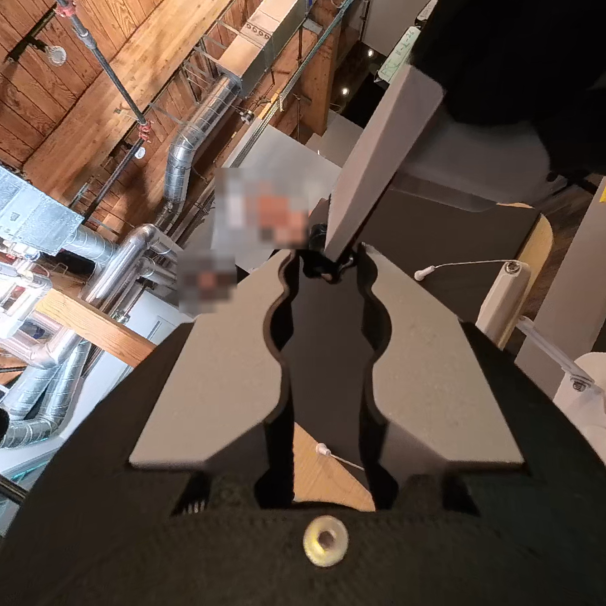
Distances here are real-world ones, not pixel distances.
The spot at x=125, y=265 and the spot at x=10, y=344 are 95.8 cm apart.
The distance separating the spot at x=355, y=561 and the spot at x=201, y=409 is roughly 3.9 cm.
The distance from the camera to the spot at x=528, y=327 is 31.9 cm.
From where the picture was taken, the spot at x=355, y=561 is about 4.8 cm away.
